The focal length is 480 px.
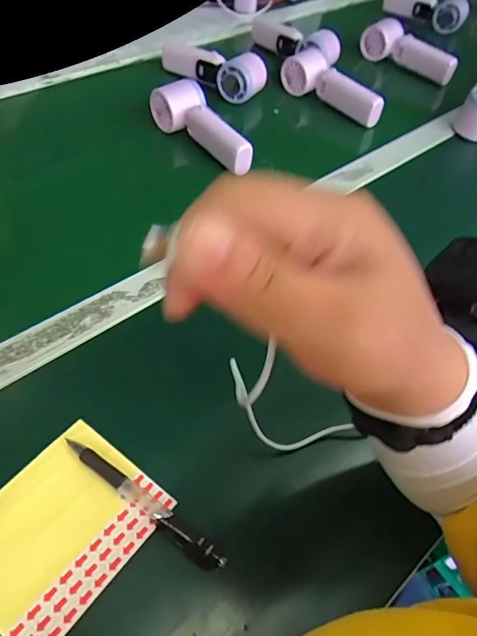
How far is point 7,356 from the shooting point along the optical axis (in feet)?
1.307

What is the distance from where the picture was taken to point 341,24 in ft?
3.698

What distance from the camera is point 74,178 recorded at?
28.12 inches

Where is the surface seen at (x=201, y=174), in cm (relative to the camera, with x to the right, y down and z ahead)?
(-5.0, -19.6, 64.9)

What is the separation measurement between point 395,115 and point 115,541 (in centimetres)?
86.3

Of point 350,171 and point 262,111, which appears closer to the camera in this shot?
point 350,171

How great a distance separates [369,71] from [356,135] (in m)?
0.252

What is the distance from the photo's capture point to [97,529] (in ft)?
1.050

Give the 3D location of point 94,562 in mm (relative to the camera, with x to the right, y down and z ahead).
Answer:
(-93, 157, 307)

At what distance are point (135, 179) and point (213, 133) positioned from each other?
0.533 feet

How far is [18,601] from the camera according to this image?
291 mm

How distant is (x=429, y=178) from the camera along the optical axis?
66.3cm

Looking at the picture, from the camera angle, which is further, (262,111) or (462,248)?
(262,111)

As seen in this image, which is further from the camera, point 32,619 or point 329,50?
point 329,50

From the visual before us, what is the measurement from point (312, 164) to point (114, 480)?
599 millimetres

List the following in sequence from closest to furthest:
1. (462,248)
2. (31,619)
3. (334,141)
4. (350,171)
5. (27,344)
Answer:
1. (462,248)
2. (31,619)
3. (27,344)
4. (350,171)
5. (334,141)

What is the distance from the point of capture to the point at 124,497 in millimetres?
332

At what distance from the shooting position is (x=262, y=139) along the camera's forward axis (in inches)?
30.51

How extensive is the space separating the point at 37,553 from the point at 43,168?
585 millimetres

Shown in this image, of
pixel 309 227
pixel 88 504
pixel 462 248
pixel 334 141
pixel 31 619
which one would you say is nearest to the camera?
pixel 309 227

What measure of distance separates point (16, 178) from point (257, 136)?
453mm

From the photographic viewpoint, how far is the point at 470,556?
0.879 ft

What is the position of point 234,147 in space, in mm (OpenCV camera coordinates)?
(-5, -202, 567)
